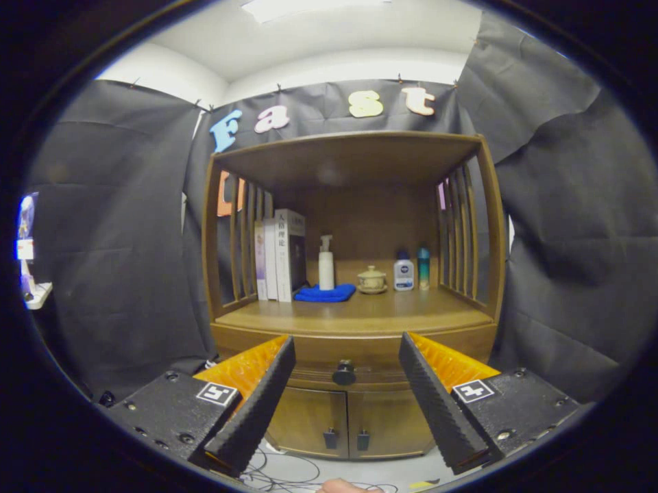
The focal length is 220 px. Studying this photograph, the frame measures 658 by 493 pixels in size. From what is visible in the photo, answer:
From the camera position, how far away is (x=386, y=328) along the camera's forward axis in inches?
13.33

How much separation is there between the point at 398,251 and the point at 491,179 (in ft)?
1.225

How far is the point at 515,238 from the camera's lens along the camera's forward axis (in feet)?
2.366

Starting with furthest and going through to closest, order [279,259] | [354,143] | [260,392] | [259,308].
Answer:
1. [279,259]
2. [259,308]
3. [354,143]
4. [260,392]

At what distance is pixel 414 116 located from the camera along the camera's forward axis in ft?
2.988

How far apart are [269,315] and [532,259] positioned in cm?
98.9

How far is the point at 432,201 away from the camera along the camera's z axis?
61.8 centimetres

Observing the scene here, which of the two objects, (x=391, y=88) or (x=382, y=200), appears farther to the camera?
(x=391, y=88)

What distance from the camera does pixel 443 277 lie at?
585 millimetres

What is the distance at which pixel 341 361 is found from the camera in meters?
0.311

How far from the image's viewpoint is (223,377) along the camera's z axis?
79mm

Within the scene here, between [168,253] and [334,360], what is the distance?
1.085 m

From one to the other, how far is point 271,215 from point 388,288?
17.39 inches

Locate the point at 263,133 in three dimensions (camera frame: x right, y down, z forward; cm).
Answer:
(-39.2, -74.2, 107.2)

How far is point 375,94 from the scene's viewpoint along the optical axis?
96.3 centimetres

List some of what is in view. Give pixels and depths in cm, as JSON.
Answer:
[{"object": "blue cloth", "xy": [324, 293], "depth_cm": 53.7}, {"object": "small lidded pot", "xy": [372, 280], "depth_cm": 58.0}, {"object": "dark round knob", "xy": [344, 372], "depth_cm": 27.1}, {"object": "wooden cabinet", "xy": [351, 321], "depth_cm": 38.6}, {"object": "white pump bottle", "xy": [326, 263], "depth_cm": 63.6}]

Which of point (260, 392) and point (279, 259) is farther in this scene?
point (279, 259)

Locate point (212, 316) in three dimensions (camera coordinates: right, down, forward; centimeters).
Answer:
(-23.1, 15.5, 36.8)
